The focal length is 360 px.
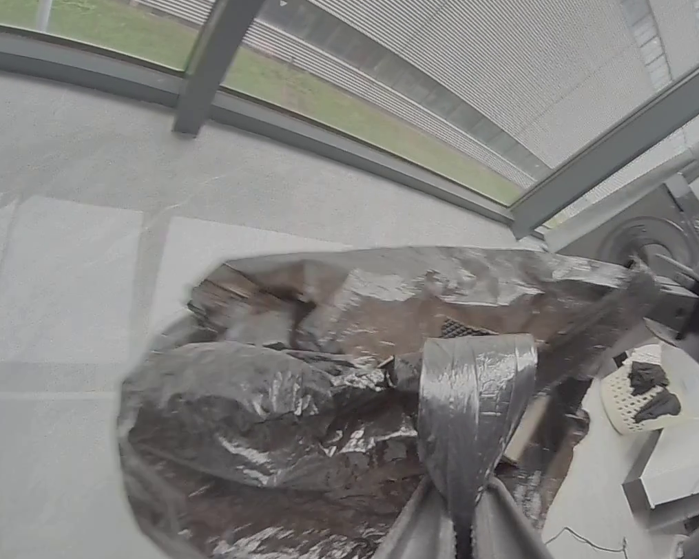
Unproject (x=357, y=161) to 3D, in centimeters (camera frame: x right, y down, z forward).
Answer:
(1.6, -36.1, 108.9)

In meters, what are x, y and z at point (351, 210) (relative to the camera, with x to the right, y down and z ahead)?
(0.002, -0.190, 0.996)

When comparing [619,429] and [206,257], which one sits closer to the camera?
[206,257]

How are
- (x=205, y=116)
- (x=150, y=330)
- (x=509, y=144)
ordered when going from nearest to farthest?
(x=150, y=330) < (x=205, y=116) < (x=509, y=144)

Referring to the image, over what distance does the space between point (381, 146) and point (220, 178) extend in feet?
1.83

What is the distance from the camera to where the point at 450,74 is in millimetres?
912

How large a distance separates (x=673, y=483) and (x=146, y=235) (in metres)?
1.84

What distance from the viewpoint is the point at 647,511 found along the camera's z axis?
989mm

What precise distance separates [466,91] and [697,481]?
168.0 cm

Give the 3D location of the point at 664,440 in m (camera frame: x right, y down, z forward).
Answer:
(1.404, 0.775, 1.132)

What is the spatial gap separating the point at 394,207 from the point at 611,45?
0.89 m

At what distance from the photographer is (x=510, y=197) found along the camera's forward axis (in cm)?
147.8

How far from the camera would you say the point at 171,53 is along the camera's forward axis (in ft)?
2.45

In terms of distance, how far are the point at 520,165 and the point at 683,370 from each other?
48.74 inches

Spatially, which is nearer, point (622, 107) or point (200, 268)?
point (200, 268)

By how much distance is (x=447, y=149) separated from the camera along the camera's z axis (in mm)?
1183

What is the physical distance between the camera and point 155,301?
599 millimetres

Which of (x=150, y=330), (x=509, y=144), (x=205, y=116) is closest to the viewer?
(x=150, y=330)

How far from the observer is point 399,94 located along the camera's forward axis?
0.96 meters

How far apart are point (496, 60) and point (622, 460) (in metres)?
1.64

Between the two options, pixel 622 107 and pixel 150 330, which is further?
pixel 622 107

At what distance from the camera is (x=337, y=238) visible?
0.91 meters

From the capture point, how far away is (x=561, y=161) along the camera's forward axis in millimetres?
1279
